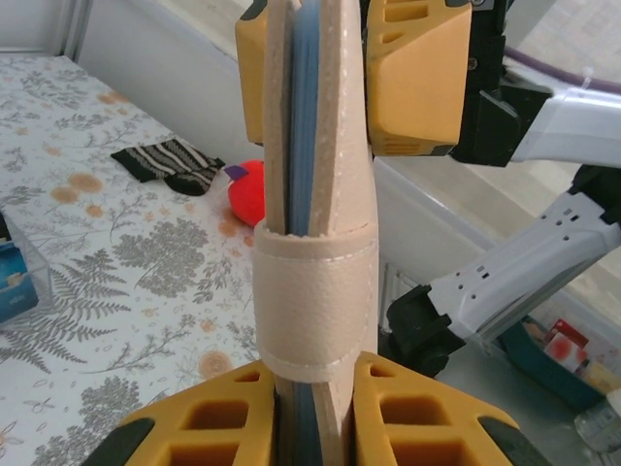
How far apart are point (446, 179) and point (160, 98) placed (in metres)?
0.615

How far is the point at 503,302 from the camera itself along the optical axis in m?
0.417

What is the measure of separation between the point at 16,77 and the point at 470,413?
76.3 centimetres

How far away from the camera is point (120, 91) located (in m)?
0.806

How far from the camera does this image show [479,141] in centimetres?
24.1

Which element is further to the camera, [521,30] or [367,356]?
[521,30]

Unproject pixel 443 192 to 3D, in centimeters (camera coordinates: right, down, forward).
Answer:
(27.9, -8.2, 77.4)

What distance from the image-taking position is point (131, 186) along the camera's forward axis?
0.548m

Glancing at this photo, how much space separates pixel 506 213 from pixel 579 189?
39.2 cm

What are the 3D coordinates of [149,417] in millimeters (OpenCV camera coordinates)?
(-26, 31, 64)

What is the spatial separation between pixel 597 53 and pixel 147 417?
84.1cm

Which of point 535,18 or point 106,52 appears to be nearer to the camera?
point 535,18

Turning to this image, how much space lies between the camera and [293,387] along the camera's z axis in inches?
2.47

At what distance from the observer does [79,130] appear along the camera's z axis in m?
0.578

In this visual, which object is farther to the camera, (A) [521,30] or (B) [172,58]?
(B) [172,58]

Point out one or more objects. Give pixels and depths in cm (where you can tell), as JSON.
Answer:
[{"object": "card holder", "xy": [316, 291], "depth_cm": 5.5}, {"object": "clear box", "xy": [14, 277]}]

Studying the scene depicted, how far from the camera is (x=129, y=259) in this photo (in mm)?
451

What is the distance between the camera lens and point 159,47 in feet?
2.487
